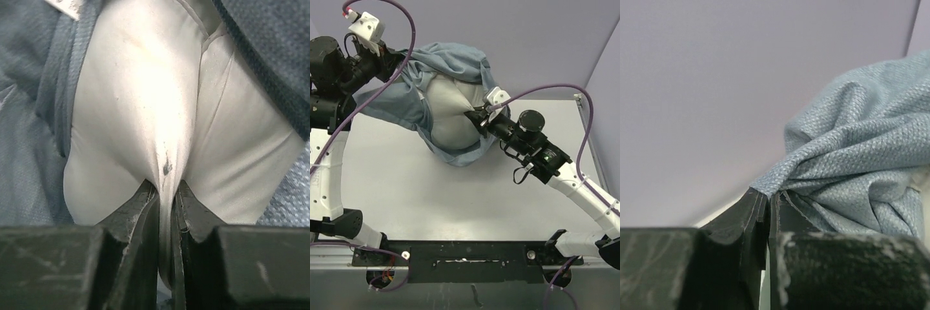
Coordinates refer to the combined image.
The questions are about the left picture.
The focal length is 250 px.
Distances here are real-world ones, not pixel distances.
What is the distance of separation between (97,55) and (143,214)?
0.10m

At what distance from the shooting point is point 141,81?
0.432 feet

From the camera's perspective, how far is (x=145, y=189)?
0.12m

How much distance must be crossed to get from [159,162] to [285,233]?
86 millimetres

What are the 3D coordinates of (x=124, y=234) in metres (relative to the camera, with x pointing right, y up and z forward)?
(-0.008, -0.022, 0.070)

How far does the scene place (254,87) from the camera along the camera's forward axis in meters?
0.14

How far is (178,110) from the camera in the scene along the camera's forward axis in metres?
0.13

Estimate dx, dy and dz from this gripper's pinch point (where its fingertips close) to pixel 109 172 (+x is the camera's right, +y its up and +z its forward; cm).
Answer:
(-3.4, 0.7, 0.8)

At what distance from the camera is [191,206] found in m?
0.10

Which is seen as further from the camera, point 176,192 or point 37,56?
point 37,56

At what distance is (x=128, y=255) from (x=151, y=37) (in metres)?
0.12

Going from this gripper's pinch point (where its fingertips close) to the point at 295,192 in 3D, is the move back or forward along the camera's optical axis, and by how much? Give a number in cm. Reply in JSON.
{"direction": "back", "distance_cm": 4.9}

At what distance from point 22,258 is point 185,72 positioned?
0.12 metres

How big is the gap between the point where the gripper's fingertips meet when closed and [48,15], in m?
0.14

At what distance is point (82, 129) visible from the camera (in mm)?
168

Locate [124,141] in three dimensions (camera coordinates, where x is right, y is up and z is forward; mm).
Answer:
(-16, 7, 134)

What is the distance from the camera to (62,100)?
17.4 cm

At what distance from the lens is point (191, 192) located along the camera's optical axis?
11.8cm

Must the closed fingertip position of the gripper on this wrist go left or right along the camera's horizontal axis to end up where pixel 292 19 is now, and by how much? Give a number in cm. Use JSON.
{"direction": "right", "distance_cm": 5.5}

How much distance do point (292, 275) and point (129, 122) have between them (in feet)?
0.35

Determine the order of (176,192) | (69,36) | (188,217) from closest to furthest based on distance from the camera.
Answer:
(188,217) < (176,192) < (69,36)

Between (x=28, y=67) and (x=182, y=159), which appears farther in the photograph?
(x=28, y=67)

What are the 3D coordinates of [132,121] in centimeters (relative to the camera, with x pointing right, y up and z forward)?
(-1.1, 1.7, 12.8)

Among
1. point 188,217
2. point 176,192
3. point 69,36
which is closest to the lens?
point 188,217

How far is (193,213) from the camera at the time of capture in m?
0.09

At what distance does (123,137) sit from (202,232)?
76 mm

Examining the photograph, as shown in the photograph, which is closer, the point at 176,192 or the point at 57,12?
the point at 176,192
